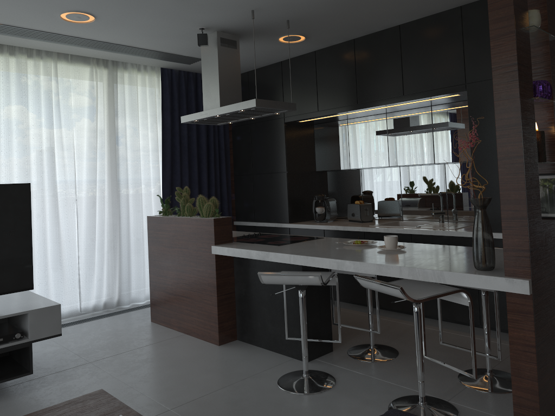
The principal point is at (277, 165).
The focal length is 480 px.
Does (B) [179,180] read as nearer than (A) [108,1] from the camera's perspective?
No

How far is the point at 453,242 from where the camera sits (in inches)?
152

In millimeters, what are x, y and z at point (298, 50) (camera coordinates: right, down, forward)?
(218, -1175, 4879)

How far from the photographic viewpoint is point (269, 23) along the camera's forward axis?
4.01m

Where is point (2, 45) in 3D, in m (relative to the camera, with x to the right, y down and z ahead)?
(-2.49, -1.08, 4.34)

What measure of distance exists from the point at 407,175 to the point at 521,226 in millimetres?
2887

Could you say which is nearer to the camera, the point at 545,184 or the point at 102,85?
the point at 545,184

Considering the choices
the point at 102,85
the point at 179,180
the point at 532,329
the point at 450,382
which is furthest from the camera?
the point at 179,180

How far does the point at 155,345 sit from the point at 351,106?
2.71 metres

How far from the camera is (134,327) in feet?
13.8

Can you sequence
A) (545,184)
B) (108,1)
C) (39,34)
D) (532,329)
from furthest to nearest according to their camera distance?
1. (39,34)
2. (108,1)
3. (545,184)
4. (532,329)

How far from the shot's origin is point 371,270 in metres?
2.58

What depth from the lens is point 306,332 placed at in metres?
2.91

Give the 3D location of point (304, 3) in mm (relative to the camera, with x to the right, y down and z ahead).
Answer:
(206, -1218, 3603)

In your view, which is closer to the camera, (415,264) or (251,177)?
(415,264)

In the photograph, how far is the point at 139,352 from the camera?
11.7ft

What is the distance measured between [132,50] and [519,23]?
3.52m

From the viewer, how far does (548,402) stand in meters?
2.08

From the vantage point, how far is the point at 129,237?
506 cm

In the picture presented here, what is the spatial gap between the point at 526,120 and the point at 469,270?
29.1 inches

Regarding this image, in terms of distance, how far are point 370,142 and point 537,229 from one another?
2.95 meters

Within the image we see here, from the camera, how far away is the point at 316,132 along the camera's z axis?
5.55m

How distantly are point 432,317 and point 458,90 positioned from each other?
1898 mm
